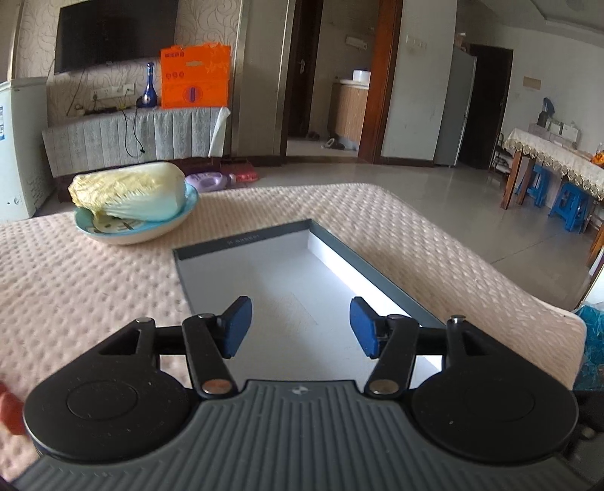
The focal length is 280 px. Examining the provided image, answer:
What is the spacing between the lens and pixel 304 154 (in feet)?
8.549

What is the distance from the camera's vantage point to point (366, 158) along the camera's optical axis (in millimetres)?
2664

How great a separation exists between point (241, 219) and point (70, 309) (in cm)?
27.4

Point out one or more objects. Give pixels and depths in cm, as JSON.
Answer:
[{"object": "quilted pink bedspread", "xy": [76, 272], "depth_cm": 26.3}, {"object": "blue bottle", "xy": [149, 87], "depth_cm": 143.8}, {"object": "dark television", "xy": [113, 34], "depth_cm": 115.8}, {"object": "orange box", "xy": [194, 77], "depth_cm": 130.9}, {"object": "napa cabbage", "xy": [128, 192], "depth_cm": 33.0}, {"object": "pale blue bowl", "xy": [150, 230], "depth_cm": 32.2}]

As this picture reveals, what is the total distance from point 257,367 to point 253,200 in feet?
1.057

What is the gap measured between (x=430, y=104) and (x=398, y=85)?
0.503m

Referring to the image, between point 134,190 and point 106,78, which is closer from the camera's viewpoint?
point 134,190

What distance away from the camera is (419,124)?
100.59 inches

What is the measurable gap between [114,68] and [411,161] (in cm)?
285.4

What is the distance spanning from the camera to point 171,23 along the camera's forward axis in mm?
1305

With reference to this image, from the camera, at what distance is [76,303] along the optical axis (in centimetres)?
22.5

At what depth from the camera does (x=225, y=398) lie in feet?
0.184

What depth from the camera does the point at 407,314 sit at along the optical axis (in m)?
0.237

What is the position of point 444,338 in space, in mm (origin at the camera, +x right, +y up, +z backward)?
(49, -35, -83)

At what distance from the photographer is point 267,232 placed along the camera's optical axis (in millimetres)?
320

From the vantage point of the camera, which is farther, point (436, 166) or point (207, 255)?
point (436, 166)

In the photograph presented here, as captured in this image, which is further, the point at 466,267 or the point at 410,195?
the point at 410,195

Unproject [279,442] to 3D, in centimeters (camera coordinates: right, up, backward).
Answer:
(-0.4, -3.8, -4.2)
